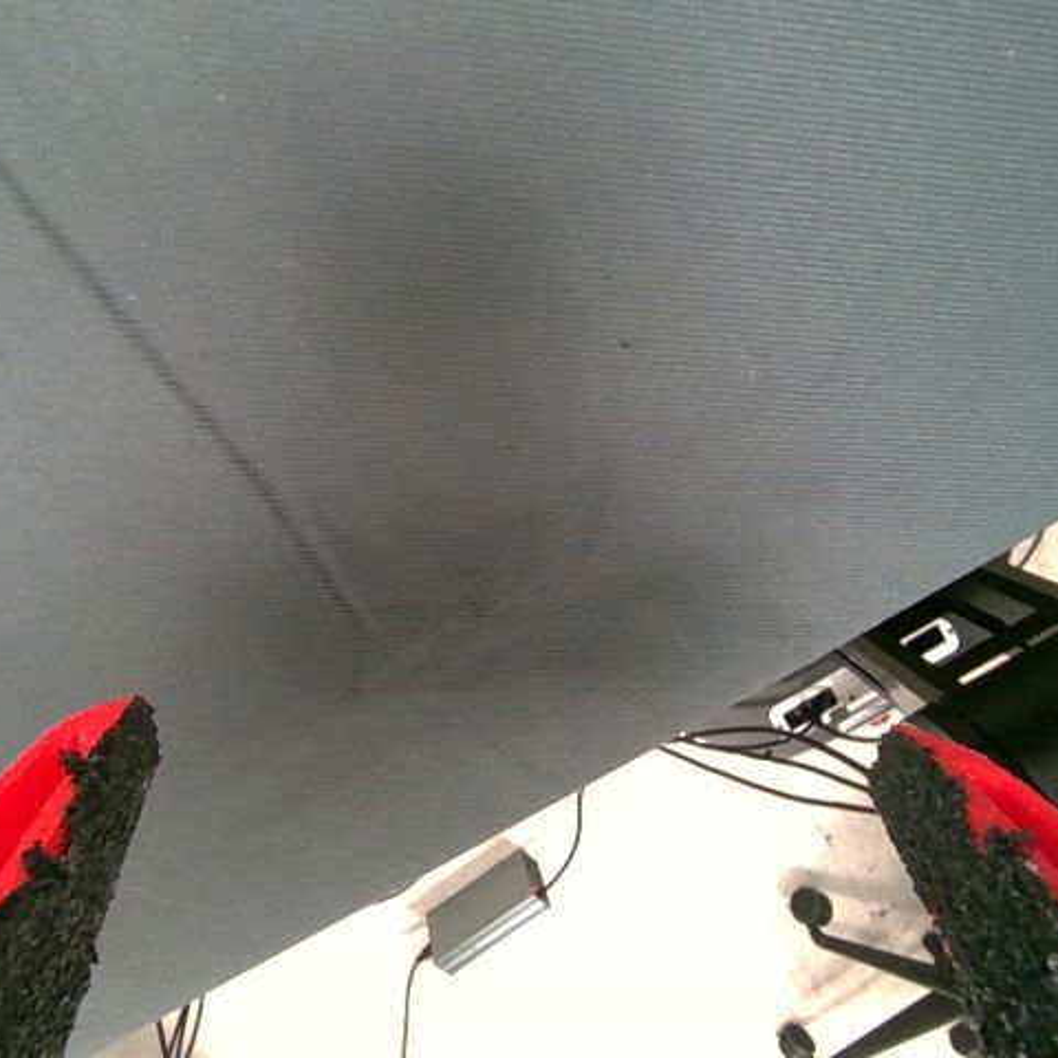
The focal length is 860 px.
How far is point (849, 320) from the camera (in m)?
0.159
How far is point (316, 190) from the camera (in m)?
0.137
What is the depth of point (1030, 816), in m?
0.076
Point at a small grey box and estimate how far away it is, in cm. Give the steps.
Location: (503, 898)
Endpoints: (432, 948), (539, 874)
Apparent size = √((539 − 432)² + (948 − 874)²) = 130 px
Physical size ≈ 21.4 cm
Depth = focal length × physical size ÷ apparent size = 860 × 21.4 ÷ 130 = 141.6 cm
